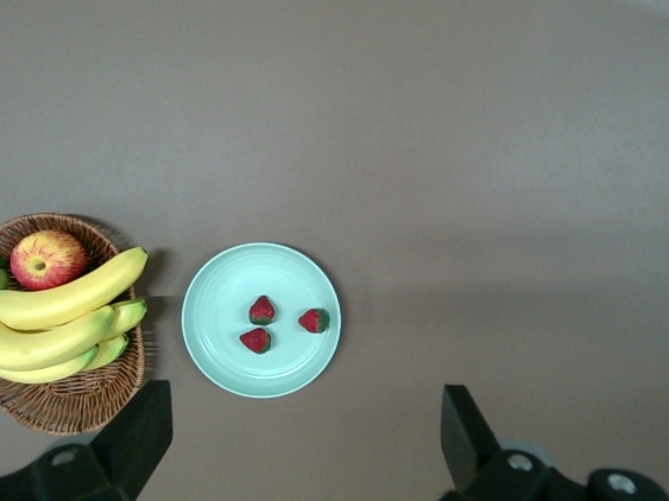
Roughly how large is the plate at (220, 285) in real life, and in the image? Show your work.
Real size ≈ 20.0 cm
Opposite edges: (181, 320), (341, 320)
Apparent size = 341 - 181 = 160 px
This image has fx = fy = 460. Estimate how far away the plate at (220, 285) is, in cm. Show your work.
Depth = focal length · real size / apparent size = 460 · 20.0 / 160 = 57.5 cm
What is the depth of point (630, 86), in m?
0.585
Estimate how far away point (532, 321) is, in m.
0.606
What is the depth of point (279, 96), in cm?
57.5
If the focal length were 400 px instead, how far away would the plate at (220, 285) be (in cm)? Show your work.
Depth = focal length · real size / apparent size = 400 · 20.0 / 160 = 50.0 cm
